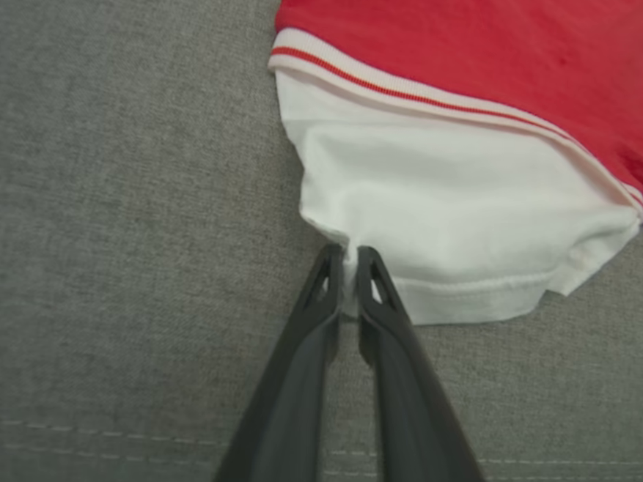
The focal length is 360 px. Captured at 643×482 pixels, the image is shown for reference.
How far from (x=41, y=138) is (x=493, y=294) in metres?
0.146

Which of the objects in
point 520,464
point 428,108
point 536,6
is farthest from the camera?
point 536,6

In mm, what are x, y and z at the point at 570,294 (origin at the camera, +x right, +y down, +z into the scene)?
(93, 20, 130)

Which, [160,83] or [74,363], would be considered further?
[160,83]

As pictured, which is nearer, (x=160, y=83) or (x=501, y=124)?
(x=160, y=83)

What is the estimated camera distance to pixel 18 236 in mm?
94

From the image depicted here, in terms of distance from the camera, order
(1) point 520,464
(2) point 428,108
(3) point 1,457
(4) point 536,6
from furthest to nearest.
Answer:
1. (4) point 536,6
2. (2) point 428,108
3. (1) point 520,464
4. (3) point 1,457

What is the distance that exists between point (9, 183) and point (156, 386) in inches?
2.62

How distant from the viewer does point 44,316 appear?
0.092m

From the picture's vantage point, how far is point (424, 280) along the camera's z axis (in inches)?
4.61

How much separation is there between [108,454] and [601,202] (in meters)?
0.188

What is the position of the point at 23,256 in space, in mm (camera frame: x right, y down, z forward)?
(-76, 4, 93)

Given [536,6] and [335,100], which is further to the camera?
[536,6]

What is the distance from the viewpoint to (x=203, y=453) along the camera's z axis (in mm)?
93

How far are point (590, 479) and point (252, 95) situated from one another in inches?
6.82

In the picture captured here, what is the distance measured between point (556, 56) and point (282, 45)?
13.7 cm

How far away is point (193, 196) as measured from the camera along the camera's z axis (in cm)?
10.8

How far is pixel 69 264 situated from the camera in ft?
0.313

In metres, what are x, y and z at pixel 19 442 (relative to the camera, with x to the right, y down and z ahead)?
(-0.071, 0.047, 0.084)

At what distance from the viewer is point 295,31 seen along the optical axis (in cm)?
13.4

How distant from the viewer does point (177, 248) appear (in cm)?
10.3

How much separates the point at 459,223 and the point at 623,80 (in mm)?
147

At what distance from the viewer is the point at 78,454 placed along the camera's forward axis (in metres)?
0.086
